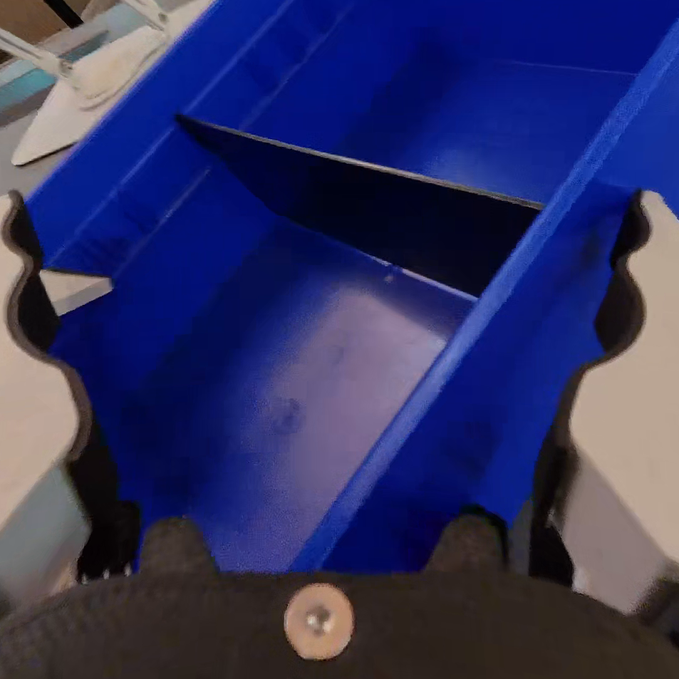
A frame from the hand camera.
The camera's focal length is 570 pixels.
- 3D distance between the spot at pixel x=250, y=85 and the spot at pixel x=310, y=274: 9.9 cm
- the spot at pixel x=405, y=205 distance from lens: 18.8 cm
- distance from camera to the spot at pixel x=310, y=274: 27.2 cm
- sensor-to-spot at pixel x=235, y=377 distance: 26.6 cm
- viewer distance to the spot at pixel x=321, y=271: 26.9 cm
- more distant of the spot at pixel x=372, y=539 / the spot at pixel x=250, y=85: The spot at pixel x=250, y=85
